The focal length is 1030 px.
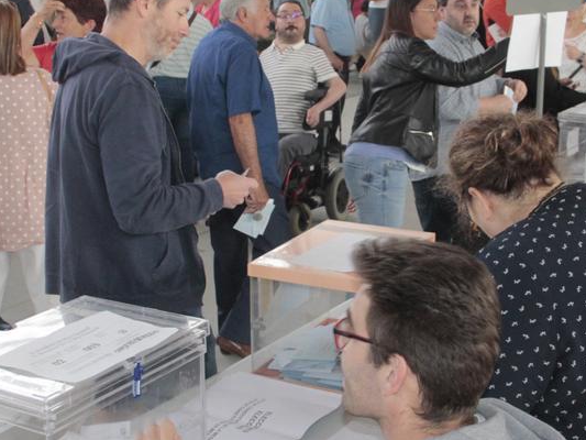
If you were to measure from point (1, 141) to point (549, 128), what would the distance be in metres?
2.19

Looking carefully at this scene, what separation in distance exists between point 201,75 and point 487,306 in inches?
106

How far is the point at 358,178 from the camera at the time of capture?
175 inches

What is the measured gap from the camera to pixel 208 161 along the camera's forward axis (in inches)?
160

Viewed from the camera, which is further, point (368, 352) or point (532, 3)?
point (532, 3)

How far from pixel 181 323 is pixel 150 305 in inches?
34.0

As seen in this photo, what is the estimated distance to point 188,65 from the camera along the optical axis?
18.5 feet

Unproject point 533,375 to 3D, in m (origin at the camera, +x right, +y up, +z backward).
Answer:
(0.43, -0.28, -1.82)

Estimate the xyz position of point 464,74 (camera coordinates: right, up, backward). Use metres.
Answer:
(0.69, 0.59, -4.12)

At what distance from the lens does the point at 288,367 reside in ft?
8.34

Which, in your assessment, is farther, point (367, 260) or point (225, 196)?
point (225, 196)

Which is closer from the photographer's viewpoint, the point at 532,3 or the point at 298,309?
the point at 298,309

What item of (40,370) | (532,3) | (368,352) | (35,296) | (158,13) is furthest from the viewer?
(35,296)

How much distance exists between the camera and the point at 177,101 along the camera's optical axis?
5.40 meters

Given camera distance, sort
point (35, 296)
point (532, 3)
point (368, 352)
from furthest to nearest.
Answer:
point (35, 296) → point (532, 3) → point (368, 352)

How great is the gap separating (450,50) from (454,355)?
330 centimetres

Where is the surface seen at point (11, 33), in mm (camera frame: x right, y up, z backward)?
(-990, 657, -3664)

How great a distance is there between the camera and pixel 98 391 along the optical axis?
1.73 metres

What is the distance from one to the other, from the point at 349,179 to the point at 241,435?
2.40 m

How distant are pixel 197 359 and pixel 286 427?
1.27ft

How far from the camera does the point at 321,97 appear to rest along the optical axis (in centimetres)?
559

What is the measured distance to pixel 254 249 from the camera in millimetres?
4554

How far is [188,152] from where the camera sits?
500cm
